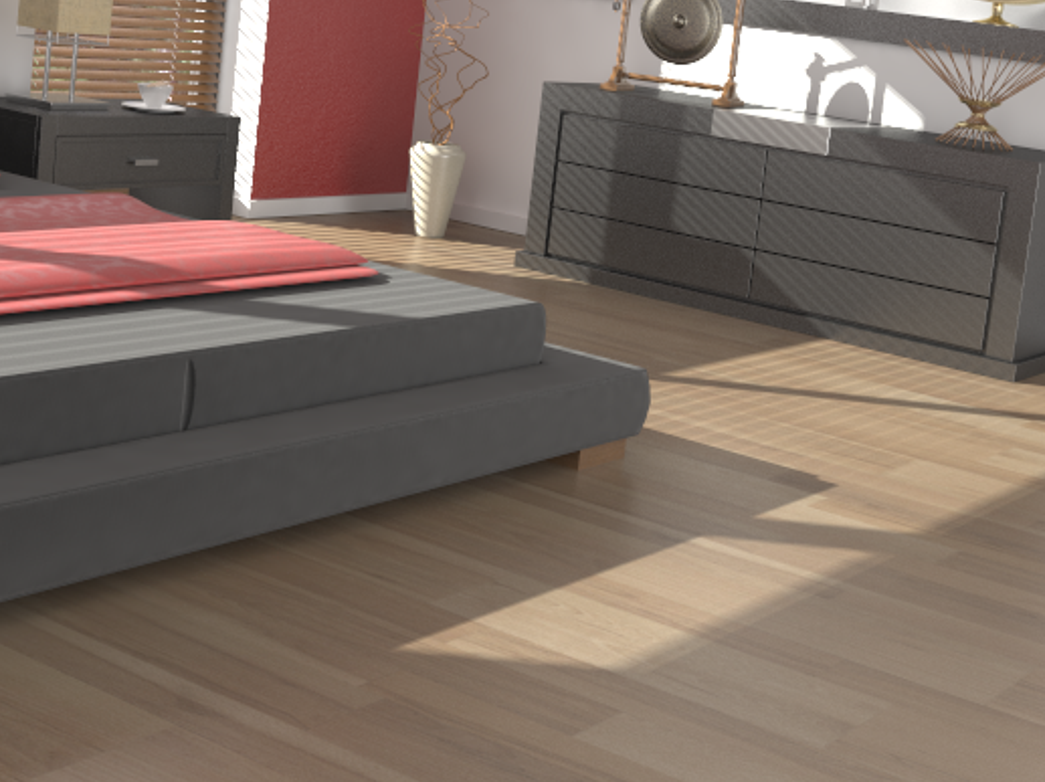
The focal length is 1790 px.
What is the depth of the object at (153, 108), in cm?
519.3
